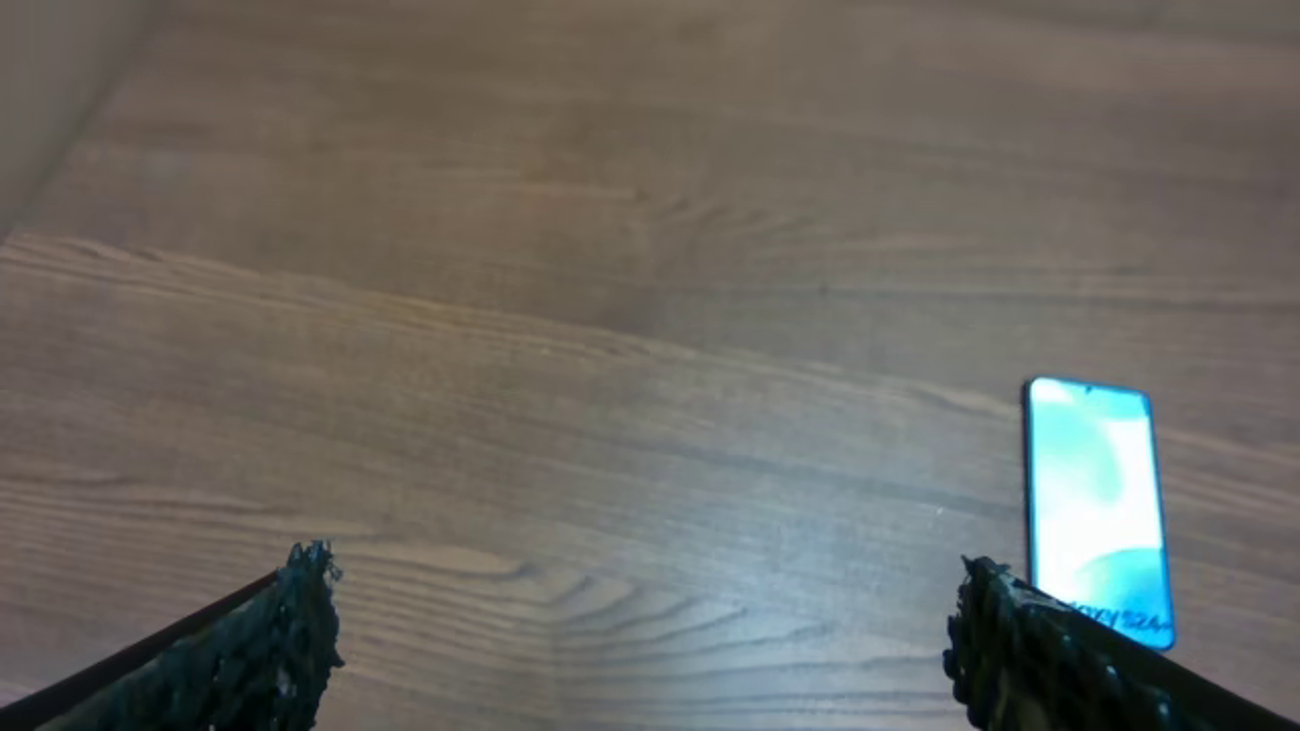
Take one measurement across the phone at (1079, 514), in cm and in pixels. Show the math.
Actual size ≈ 7.9 cm
Opposite edges: (1029, 520), (1160, 507)
Size in pixels = √((1160 − 1029)² + (520 − 507)²) = 132 px
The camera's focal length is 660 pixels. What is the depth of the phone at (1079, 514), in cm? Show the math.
Depth = focal length × actual size ÷ size in pixels = 660 × 7.9 ÷ 132 = 39.5 cm
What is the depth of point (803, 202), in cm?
50.1
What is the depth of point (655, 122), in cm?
53.5
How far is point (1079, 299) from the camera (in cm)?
46.3
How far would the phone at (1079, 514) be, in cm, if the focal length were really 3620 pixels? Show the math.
Depth = focal length × actual size ÷ size in pixels = 3620 × 7.9 ÷ 132 = 216.7 cm
